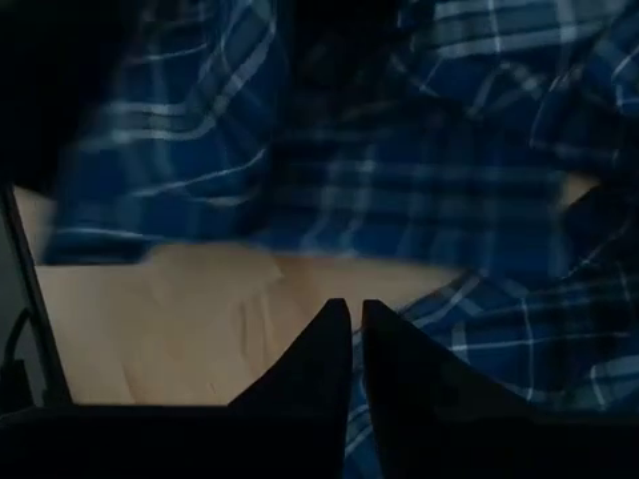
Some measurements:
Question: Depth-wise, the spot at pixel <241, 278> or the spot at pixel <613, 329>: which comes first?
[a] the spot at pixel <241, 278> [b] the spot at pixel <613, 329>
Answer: [b] the spot at pixel <613, 329>

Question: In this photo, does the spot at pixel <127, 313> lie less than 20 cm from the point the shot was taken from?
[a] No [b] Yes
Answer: [a] No

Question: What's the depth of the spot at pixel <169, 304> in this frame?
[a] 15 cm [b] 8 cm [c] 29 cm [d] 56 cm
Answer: [c] 29 cm

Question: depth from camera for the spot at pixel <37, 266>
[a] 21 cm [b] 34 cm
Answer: [b] 34 cm

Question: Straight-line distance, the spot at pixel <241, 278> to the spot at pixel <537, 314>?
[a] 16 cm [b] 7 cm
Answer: [a] 16 cm

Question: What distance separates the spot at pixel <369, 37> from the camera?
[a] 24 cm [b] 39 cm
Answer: [a] 24 cm

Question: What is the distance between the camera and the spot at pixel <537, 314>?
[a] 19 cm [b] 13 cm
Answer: [a] 19 cm

